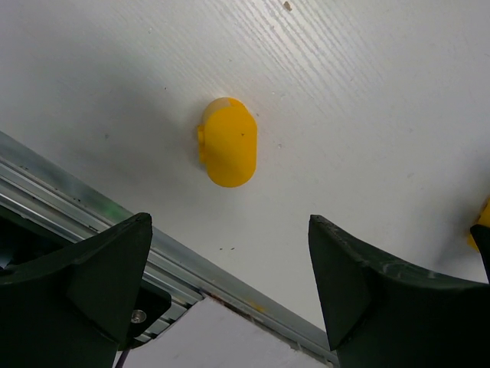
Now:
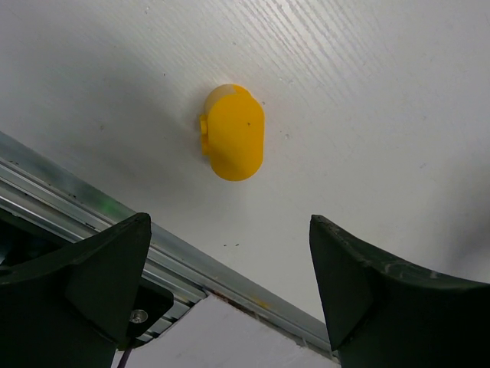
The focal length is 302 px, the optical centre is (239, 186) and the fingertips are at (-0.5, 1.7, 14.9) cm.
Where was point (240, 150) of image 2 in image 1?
[234, 158]
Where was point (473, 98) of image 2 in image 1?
[456, 112]
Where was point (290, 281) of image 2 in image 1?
[285, 285]
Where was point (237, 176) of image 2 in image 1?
[232, 183]
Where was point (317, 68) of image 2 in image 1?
[307, 83]
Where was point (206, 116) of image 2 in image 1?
[203, 126]
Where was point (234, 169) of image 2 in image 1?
[229, 176]
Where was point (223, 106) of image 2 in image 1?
[219, 117]
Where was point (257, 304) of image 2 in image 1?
[253, 308]
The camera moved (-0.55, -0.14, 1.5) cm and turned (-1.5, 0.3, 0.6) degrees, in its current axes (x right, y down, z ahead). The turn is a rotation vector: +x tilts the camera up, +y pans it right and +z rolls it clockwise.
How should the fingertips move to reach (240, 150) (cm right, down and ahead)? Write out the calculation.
Match in image 1: (234, 158)
Lens distortion: small
Corrected for the turn = (234, 158) rotated by (1.5, -0.3, -0.6) degrees = (232, 150)
Disparity in x = 232 − 240 = -8 px, too small to triangulate
Estimated depth ≈ 20.9 cm
Right of the camera = (x − centre x) × depth / focal length = (240 − 239) × 20.9 / 302 = 0.1 cm
Down from the camera = (y − centre y) × depth / focal length = (150 − 186) × 20.9 / 302 = -2.5 cm
From the fingertips = (right, down, depth) − fingertips = (0.1, -2.5, 20.9) − (-0.5, 1.7, 14.9) = (0.6, -4.2, 6.0) cm
Would the fingertips close on that exact spot? no
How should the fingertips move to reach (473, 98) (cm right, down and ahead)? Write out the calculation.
Match in image 1: (456, 112)
Lens distortion: small
Corrected for the turn = (456, 112) rotated by (1.5, -0.3, -0.6) degrees = (454, 102)
Disparity in x = 454 − 473 = -19 px
Pixels from centre = 454 − 239 = 215 px
Depth = (focal length × move right − pixels from centre × move ahead) / disparity = (302 × (-0.55) − 215 × 1.5) / (-19) = (-166.1 − 322.5) / (-19) = -488.6 / (-19) = 25.7 cm
Right of the camera ≈ 20.3 cm
Down from the camera ≈ -7.6 cm
From the fingertips = (right, down, depth) − fingertips = (20.3, -7.6, 25.7) − (-0.5, 1.7, 14.9) = (20.8, -9.3, 10.8) cm
Would the fingertips close on that exact spot? no
